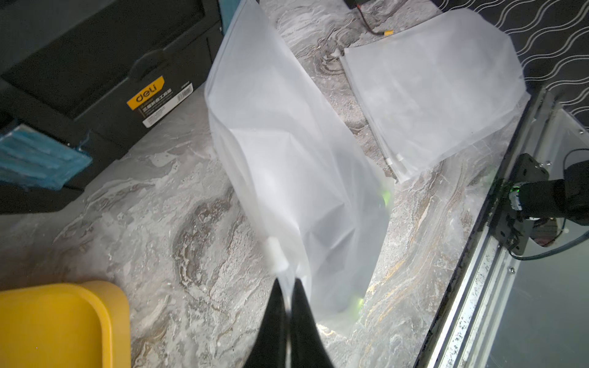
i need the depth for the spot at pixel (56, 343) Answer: From the viewpoint of this photo, the spot at pixel (56, 343) is 23.8 centimeters away.
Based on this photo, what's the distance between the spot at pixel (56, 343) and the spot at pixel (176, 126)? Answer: In the real scene, the spot at pixel (56, 343) and the spot at pixel (176, 126) are separated by 28.1 centimeters, point to point.
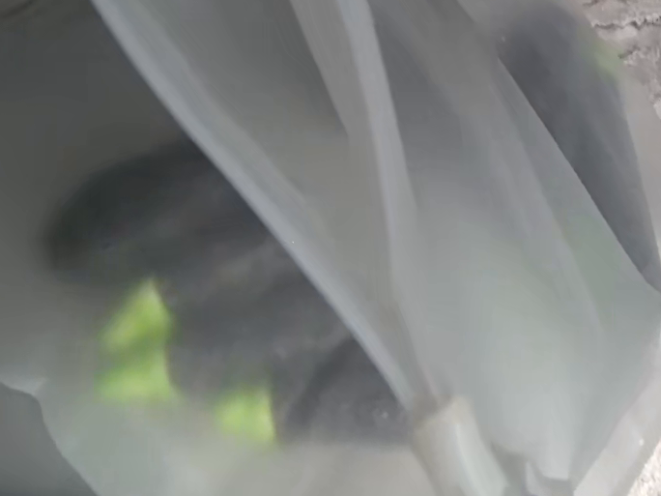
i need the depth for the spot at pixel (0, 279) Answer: From the viewpoint of this photo, the spot at pixel (0, 279) is 31.0 centimeters away.
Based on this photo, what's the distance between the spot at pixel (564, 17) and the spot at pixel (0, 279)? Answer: In the real scene, the spot at pixel (564, 17) and the spot at pixel (0, 279) are separated by 28.8 centimeters, point to point.
